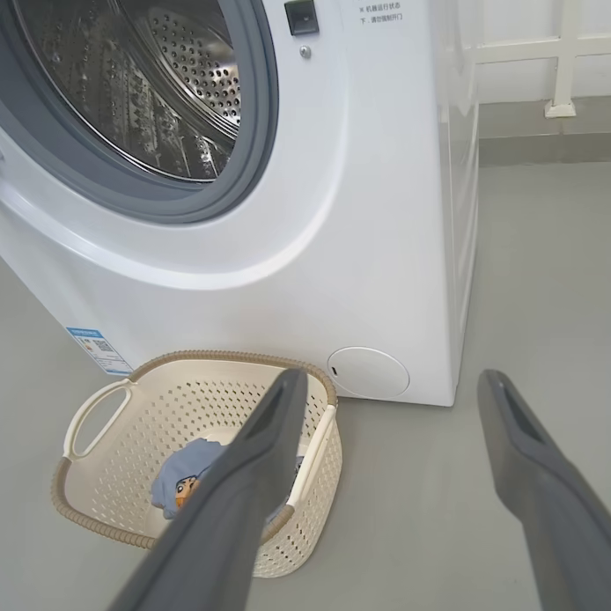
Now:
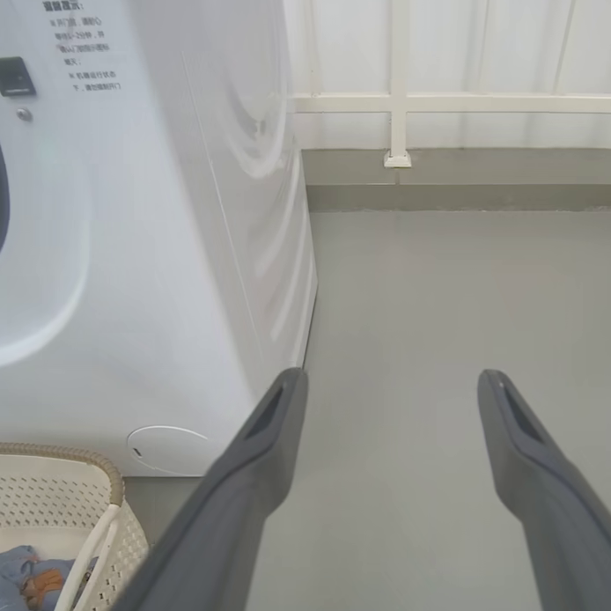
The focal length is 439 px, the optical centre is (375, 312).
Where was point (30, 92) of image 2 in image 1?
[314, 30]
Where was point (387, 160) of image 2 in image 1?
[549, 110]
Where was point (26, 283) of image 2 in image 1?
[275, 211]
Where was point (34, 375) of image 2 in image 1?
[269, 294]
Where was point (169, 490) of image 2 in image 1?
[356, 410]
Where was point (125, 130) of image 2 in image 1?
[397, 61]
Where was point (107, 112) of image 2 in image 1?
[385, 44]
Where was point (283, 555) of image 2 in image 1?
[462, 477]
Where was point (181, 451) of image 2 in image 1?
[375, 374]
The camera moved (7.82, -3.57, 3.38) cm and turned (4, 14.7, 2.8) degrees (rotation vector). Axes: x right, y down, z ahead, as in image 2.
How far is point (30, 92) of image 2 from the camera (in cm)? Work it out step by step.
Same point in image 1: (314, 30)
Lens distortion: too large to triangulate
Estimated depth ≈ 25.0 cm
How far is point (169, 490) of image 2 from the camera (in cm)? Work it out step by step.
Same point in image 1: (356, 410)
Lens distortion: small
With the camera's turn undone = (356, 410) rotated by (-4, -14.7, -2.8) degrees = (244, 452)
Parallax in x = 244 - 169 = 75 px
Pixels from centre = 244 - 375 = -131 px
Depth = (focal length · move right - pixels from centre · move ahead) / parallax = (439 · 7.82 - (-131) · 3.38) / 75 = (3432.98 - (-442.78)) / 75 = 3875.76 / 75 = 51.7 cm
